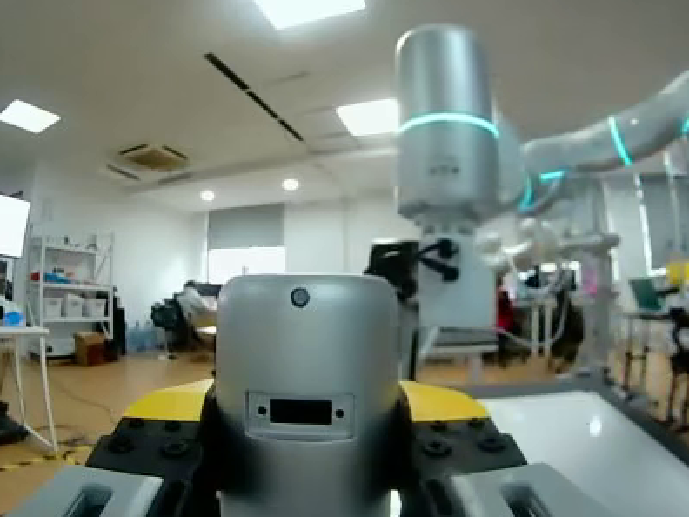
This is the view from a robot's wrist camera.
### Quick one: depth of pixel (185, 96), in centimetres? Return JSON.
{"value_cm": 275.7}

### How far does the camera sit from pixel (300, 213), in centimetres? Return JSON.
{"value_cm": 540.7}

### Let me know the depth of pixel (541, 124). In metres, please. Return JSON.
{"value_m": 3.405}

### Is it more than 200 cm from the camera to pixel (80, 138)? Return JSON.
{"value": true}

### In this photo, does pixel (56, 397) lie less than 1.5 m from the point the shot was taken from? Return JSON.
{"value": false}

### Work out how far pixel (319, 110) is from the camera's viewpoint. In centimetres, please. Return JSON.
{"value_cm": 325.7}

